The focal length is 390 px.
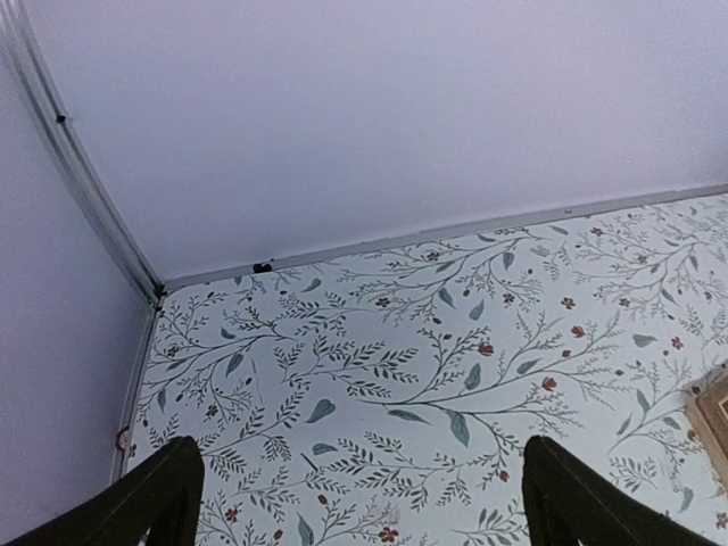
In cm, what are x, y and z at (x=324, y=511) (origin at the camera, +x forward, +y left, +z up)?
(28.3, 3.0, -20.6)

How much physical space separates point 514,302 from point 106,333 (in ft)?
1.64

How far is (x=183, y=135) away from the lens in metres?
0.40

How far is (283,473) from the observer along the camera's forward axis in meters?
0.31

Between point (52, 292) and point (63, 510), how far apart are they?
0.764 feet

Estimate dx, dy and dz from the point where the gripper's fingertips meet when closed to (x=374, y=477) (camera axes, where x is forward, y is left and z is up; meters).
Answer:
(0.206, -0.012, -0.128)

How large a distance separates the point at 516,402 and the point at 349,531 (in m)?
0.19

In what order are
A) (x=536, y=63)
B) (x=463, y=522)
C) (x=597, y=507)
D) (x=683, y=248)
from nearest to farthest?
1. (x=597, y=507)
2. (x=463, y=522)
3. (x=536, y=63)
4. (x=683, y=248)

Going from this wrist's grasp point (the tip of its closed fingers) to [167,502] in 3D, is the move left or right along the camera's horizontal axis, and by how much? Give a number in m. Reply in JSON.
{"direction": "left", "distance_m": 0.047}

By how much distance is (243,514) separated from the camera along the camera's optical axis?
285 millimetres

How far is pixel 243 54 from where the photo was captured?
0.35 m

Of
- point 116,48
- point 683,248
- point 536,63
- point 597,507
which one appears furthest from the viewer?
point 683,248

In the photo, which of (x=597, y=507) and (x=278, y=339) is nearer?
(x=597, y=507)

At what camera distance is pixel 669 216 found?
464 mm

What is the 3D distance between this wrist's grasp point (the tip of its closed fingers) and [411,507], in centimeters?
23.7

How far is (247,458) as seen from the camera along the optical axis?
0.32m

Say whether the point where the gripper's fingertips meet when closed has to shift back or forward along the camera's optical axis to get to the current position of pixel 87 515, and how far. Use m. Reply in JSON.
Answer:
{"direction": "back", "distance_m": 0.042}

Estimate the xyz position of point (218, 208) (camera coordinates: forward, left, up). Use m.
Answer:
(0.474, 0.183, 0.076)

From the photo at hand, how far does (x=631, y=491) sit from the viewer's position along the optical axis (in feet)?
0.79

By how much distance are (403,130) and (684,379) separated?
422mm

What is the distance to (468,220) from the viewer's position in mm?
531

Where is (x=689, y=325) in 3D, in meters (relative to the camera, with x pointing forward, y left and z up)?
(0.336, -0.383, -0.068)

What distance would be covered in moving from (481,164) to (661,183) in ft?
1.19

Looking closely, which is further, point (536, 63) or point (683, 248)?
point (683, 248)

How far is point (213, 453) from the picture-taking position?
1.085 feet

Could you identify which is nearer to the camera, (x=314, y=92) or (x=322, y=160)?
(x=314, y=92)

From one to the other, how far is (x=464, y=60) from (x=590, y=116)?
203 millimetres
